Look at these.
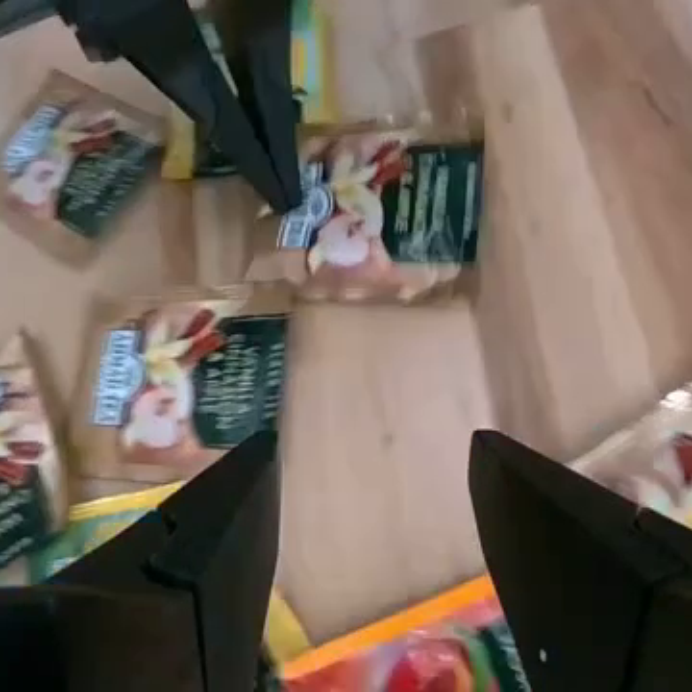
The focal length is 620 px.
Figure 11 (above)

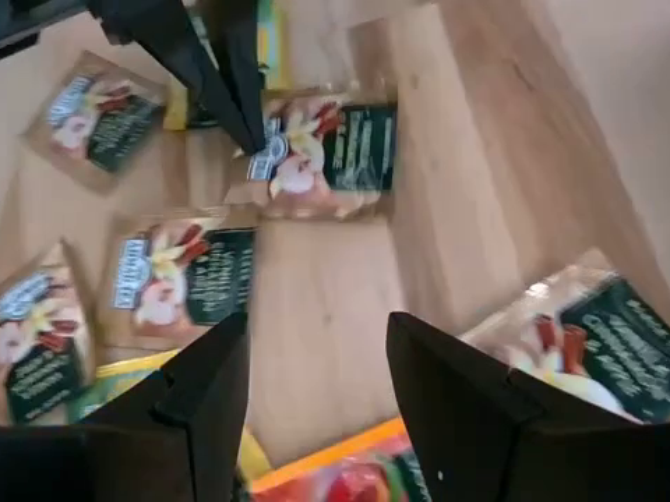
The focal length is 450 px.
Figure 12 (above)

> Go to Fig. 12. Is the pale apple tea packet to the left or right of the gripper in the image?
Left
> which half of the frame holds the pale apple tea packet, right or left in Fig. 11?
Left
